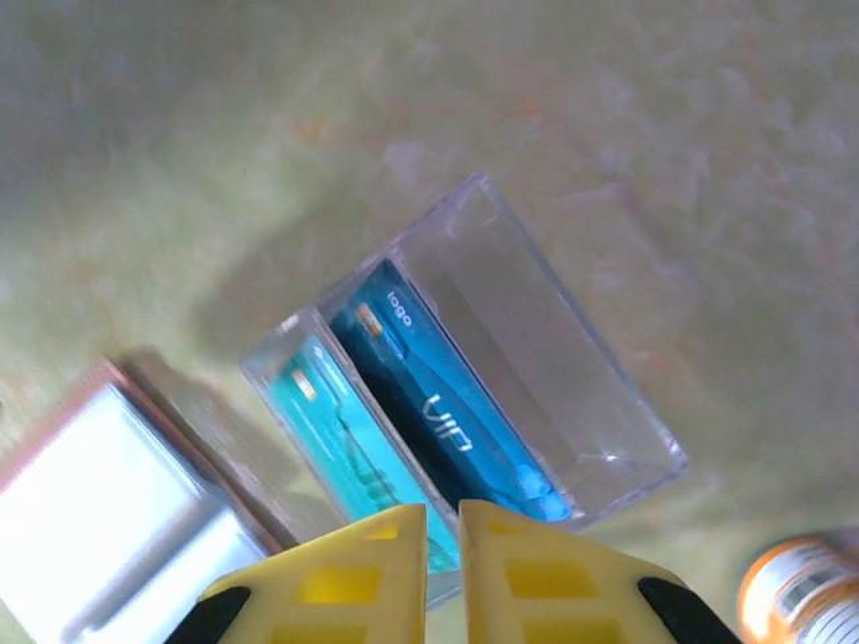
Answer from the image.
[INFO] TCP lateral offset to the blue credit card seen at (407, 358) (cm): left 1
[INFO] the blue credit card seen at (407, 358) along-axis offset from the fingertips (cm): 8
